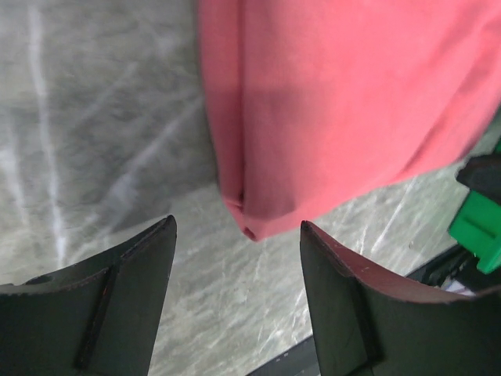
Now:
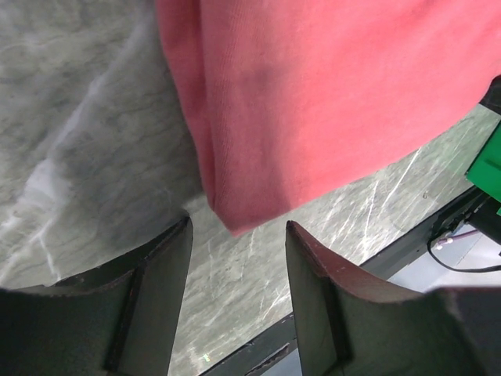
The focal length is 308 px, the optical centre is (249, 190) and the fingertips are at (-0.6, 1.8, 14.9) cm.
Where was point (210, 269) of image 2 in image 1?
[221, 286]
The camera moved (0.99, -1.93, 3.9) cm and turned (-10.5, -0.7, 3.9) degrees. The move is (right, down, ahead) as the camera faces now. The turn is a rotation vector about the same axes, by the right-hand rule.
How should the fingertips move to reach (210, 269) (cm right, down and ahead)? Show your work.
In image 1: (221, 286)
Lens distortion: small
Without the rotation = (221, 286) rotated by (10.5, 0.7, -3.9) degrees = (230, 228)
Shift in y = 228 − 269 = -41 px
Pixels from centre = 228 − 190 = 38 px
Depth = (focal length × move down − pixels from centre × move ahead) / shift = (308 × (-1.93) − 38 × 3.9) / (-41) = (-594.44 − 148.2) / (-41) = -742.64 / (-41) = 18.1 cm
Right of the camera = (x − centre x) × depth / focal length = (210 − 249) × 18.1 / 308 = -2.3 cm
Down from the camera = (y − centre y) × depth / focal length = (269 − 190) × 18.1 / 308 = 4.6 cm
Offset = (right, down, depth) − fingertips = (-2.3, 4.6, 18.1) − (-0.6, 1.8, 14.9) = (-1.7, 2.8, 3.2) cm
If I closed now, would that point be between the fingertips? no
